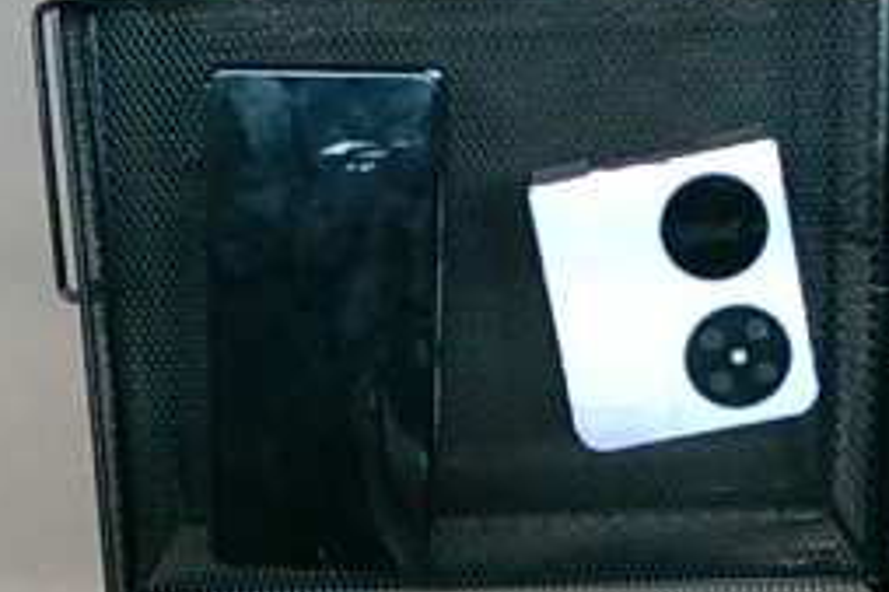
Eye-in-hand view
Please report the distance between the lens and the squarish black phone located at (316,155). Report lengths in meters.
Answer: I'd say 0.401 meters.
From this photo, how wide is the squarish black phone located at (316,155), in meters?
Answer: That'd be about 0.069 meters.
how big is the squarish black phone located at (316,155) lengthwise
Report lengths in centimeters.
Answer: I'd guess 15.3 centimeters.
